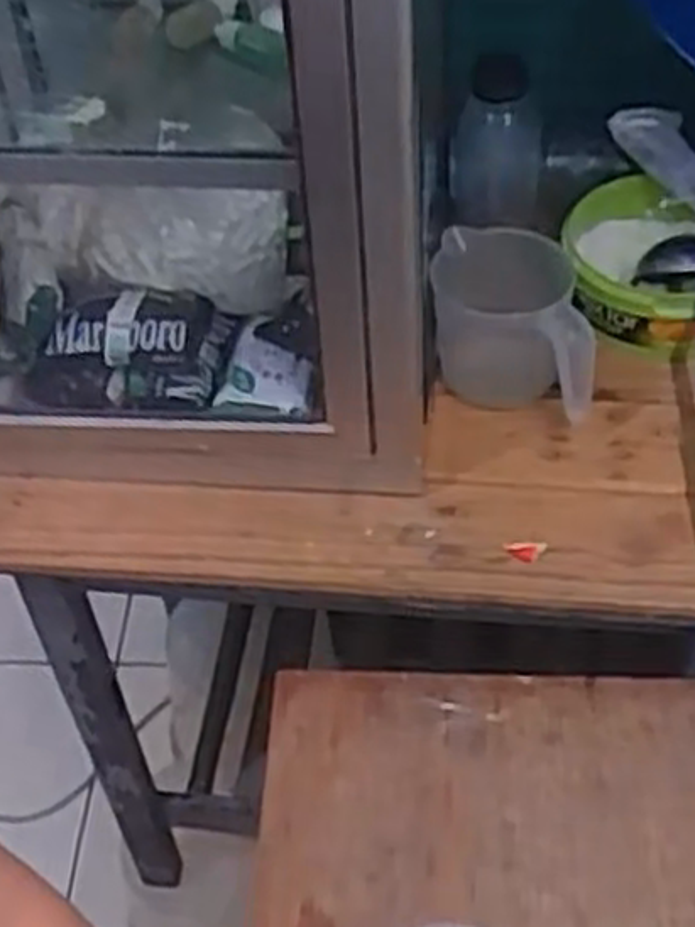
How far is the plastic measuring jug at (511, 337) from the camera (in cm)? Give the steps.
Edge pixels: (511, 227), (511, 407)
Physical size ≈ 13.3 cm
Size in the image = 407 - 227 = 180 px
Focal length ≈ 1230 px
Depth = focal length · physical size / size in the image = 1230 · 13.3 / 180 = 90.9 cm
